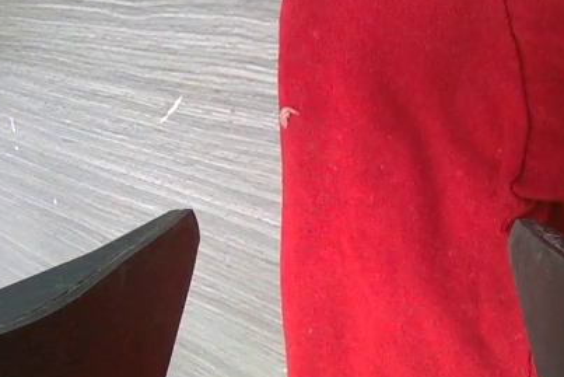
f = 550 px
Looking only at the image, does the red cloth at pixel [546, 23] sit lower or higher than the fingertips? higher
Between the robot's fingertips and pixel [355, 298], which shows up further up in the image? the robot's fingertips
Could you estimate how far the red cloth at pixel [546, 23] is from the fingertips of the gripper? around 84 mm
